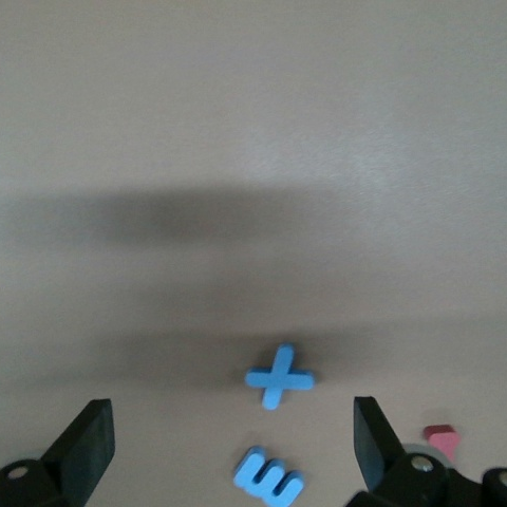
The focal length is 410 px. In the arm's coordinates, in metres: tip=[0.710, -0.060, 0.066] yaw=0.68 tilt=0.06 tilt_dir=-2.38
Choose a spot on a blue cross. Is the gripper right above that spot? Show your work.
Blue cross: at (280, 377)
Spot straight below the gripper: (247, 348)
Gap right in the image ≈ 0.019 m
Gap up in the image ≈ -0.015 m
Image right, in the arm's axes = (cos(yaw), sin(yaw)) = (cos(0.68), sin(0.68)) = (0.778, 0.629)
Image up, in the arm's axes = (-sin(yaw), cos(yaw)) = (-0.629, 0.778)
Move = gap right × image right + gap up × image up = 0.019 × (0.778, 0.629) + (-0.015) × (-0.629, 0.778) = (0.024, 0.000) m
Target = tip + move = (0.710, -0.060) + (0.024, 0.000) = (0.734, -0.060) m
Distance to move = √(0.024² + 0.000²) = 0.024 m
Lined up (within 0.02 m)? 0.024 ≥ 0.02, so no
